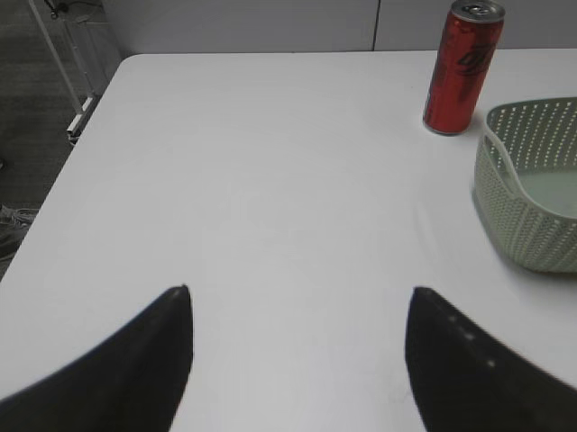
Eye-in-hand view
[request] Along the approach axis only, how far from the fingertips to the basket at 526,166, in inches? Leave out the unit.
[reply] 14.2
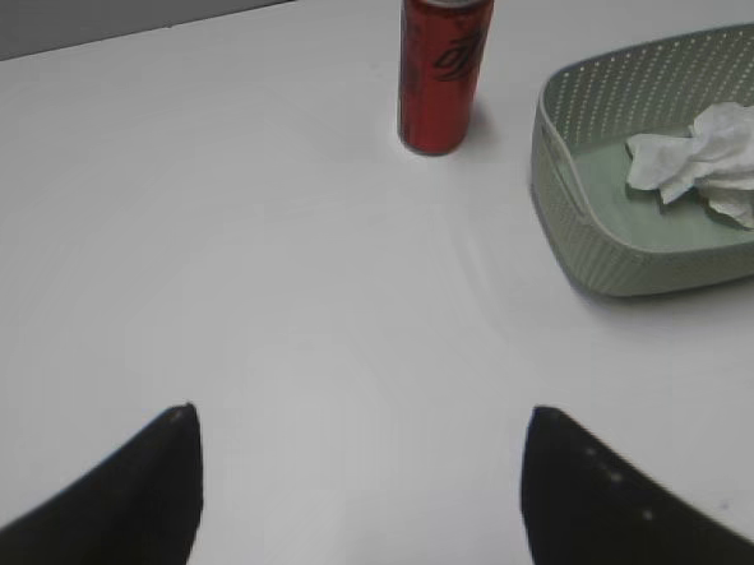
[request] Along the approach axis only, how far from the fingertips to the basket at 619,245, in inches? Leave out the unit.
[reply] 9.4
